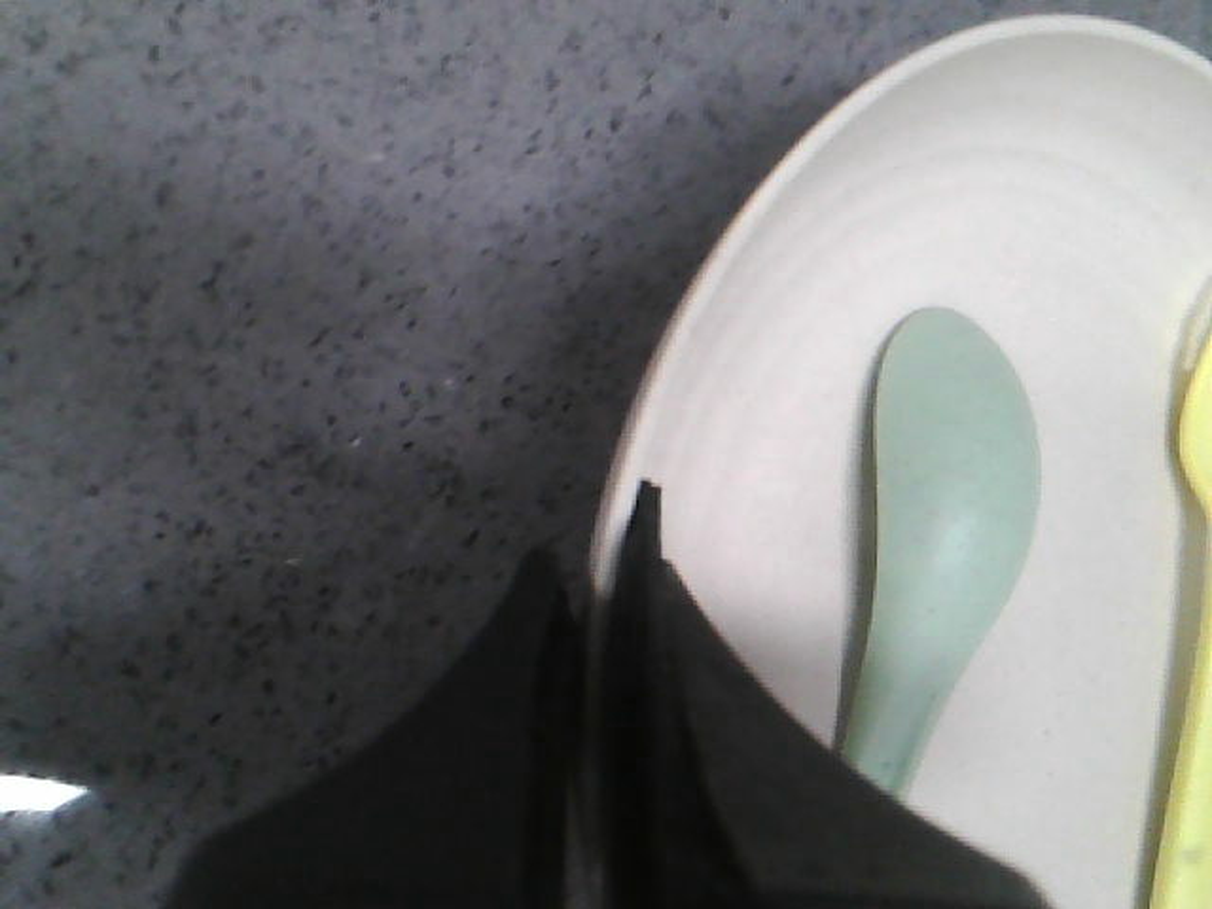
(1) What's the overall length of the green-grey spoon (centimeters)?
Solution: About 8.6 cm
(2) how far apart the green-grey spoon located at column 942, row 533 and the plate located at column 796, row 379
Give it in centimeters.
Solution: About 4.5 cm
(3) How far from the camera would you say the green-grey spoon is (centimeters)?
Solution: About 18.6 cm
